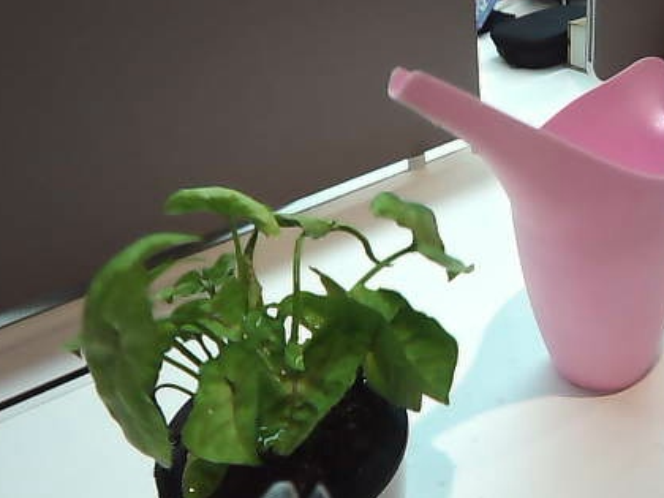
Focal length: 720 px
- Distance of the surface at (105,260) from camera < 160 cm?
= yep
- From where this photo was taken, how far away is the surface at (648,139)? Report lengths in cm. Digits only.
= 53.1
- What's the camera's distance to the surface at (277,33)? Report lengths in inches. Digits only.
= 29.8
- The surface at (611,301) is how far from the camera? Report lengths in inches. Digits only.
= 18.6
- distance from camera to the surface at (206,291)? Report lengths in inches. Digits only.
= 15.3
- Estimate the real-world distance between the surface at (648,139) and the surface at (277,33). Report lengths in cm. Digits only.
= 40.0
